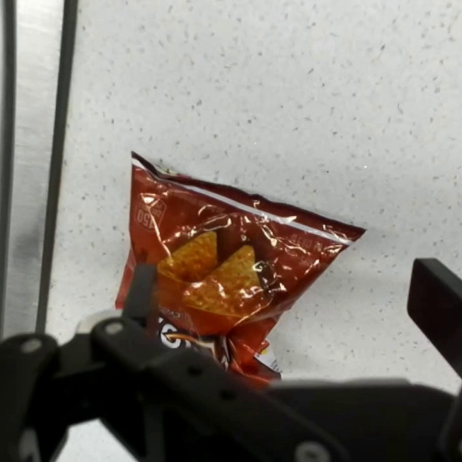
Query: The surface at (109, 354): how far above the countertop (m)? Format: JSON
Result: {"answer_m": 0.19}
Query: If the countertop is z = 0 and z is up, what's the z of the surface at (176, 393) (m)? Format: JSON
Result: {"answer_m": 0.21}
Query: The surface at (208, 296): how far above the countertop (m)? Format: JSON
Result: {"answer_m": 0.06}
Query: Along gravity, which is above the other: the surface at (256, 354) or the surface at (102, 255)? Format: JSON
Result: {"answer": "surface at (256, 354)"}
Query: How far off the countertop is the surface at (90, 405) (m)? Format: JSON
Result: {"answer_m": 0.19}
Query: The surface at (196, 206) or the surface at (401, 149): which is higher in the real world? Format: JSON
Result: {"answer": "surface at (196, 206)"}
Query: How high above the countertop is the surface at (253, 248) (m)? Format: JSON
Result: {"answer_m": 0.04}
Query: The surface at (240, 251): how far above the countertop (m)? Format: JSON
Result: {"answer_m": 0.05}
